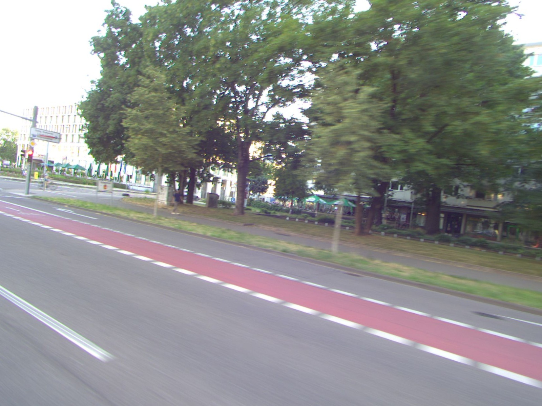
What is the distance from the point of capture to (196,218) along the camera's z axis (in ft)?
69.8

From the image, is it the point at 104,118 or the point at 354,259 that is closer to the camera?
the point at 354,259

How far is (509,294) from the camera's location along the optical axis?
9190 millimetres

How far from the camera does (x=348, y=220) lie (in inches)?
1440

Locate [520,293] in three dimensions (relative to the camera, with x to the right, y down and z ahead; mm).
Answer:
(7043, 2458, 9318)

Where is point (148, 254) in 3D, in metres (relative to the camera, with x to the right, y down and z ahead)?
(-3.06, 1.25, 8.32)

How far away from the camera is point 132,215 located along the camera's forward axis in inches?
707

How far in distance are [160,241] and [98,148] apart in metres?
16.4

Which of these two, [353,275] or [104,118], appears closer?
[353,275]

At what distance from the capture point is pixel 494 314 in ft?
23.4

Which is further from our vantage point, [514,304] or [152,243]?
[152,243]

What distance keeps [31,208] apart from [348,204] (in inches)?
1447

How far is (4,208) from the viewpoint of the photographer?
14.1 metres

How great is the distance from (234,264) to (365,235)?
39.2ft

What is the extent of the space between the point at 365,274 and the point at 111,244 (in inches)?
286

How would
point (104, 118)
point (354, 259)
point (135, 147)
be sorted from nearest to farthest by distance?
point (354, 259)
point (135, 147)
point (104, 118)

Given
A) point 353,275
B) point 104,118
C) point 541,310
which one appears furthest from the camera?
point 104,118

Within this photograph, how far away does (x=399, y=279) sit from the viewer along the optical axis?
30.8 ft

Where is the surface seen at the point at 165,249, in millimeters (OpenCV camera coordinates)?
(-2987, 1277, 9464)

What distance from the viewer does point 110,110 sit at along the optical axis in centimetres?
2207

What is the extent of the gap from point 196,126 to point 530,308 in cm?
1539

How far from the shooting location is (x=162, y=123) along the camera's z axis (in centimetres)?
1755

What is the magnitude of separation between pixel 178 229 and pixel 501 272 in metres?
13.2
